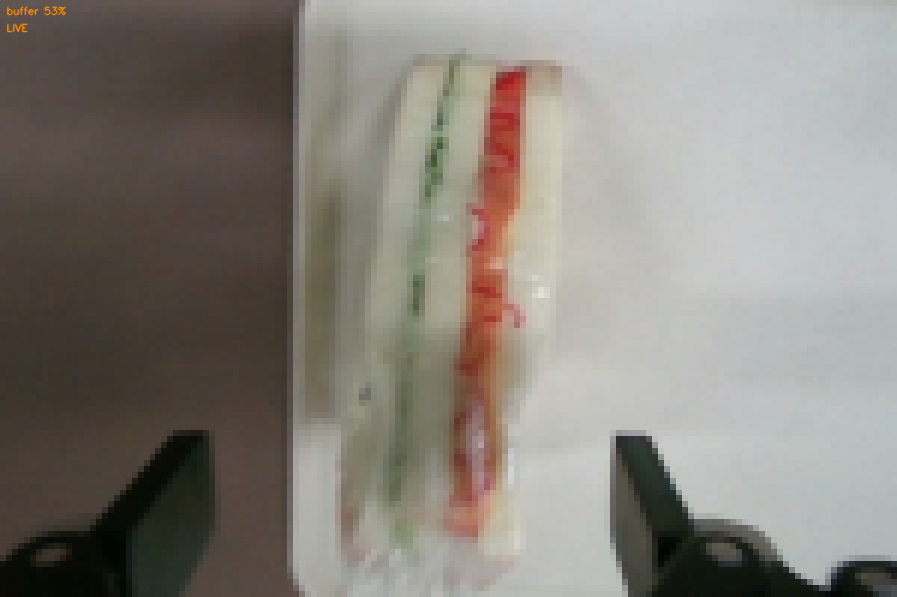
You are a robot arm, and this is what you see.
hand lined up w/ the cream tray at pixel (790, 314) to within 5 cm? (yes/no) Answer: no
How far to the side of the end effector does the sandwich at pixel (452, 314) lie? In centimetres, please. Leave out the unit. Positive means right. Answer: 0.7
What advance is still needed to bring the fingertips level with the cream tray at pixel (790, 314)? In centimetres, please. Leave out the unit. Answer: 11.0
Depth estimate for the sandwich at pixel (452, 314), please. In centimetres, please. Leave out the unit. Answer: 19.3
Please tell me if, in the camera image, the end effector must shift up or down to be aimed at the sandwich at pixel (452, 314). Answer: up
